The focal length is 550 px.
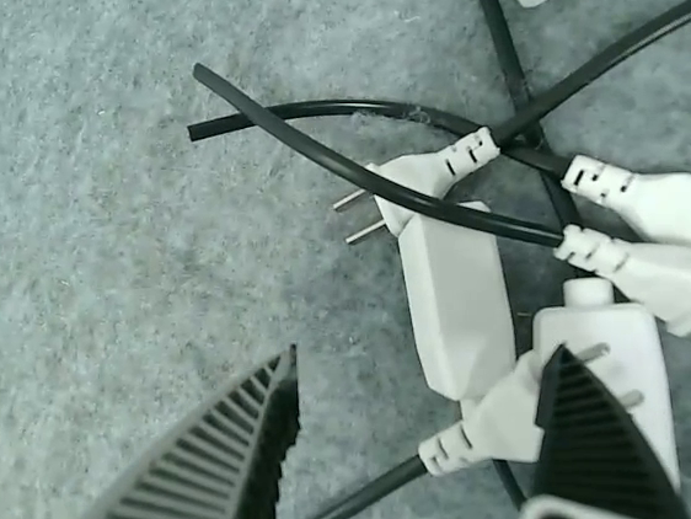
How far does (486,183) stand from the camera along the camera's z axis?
0.158 meters

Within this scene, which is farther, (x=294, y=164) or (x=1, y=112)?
(x=1, y=112)

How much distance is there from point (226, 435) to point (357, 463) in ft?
0.254

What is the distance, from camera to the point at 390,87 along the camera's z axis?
0.171 m

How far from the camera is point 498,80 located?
0.524ft

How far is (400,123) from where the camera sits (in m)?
0.168

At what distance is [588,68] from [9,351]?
219mm

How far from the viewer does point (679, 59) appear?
14.5 cm

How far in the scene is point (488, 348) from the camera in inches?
5.15

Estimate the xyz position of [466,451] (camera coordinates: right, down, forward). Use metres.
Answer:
(0.029, 0.046, 0.131)

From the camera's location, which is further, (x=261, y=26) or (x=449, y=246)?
(x=261, y=26)

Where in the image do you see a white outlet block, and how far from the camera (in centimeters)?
(454,301), 13.2 centimeters

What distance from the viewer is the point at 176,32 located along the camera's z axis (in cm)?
19.9

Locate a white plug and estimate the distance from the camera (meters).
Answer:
(492, 423), 0.124 meters

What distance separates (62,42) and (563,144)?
0.188 m

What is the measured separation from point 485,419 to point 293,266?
0.078 meters

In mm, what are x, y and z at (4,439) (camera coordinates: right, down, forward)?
(-128, 67, 208)

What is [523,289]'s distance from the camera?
0.152 meters

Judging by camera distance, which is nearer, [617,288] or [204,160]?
[617,288]
